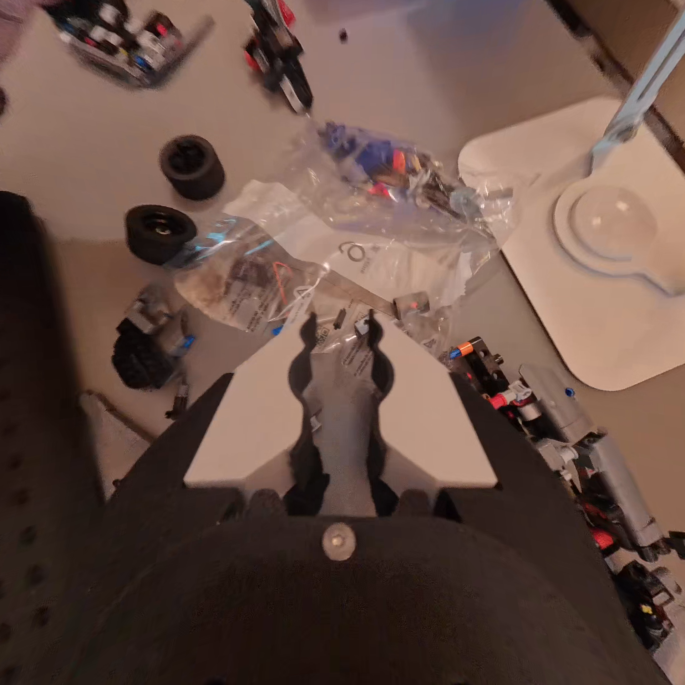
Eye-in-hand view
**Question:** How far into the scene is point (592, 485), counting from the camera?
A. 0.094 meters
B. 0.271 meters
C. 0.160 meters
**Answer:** C

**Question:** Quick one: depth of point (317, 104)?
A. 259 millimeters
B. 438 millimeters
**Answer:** A

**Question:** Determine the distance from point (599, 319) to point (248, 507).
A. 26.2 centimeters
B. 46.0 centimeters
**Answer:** A

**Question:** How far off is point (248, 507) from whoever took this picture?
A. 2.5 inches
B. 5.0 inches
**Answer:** A

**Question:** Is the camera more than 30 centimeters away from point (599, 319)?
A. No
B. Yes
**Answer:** A

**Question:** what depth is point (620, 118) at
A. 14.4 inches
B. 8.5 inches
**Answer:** B

